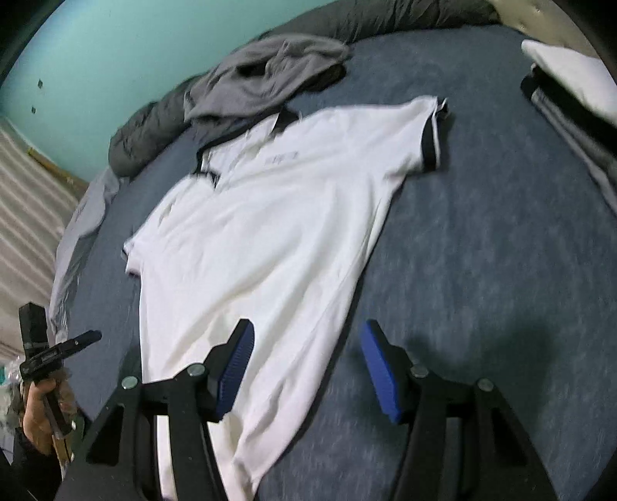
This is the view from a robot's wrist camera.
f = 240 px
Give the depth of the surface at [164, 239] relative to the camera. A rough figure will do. Looks like 41 centimetres.
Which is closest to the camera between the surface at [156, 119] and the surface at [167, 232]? The closer one is the surface at [167, 232].
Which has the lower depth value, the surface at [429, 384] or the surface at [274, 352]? I'd say the surface at [429, 384].
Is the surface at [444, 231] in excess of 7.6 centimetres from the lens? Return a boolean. true
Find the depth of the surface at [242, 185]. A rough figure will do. Roughly 35 centimetres.
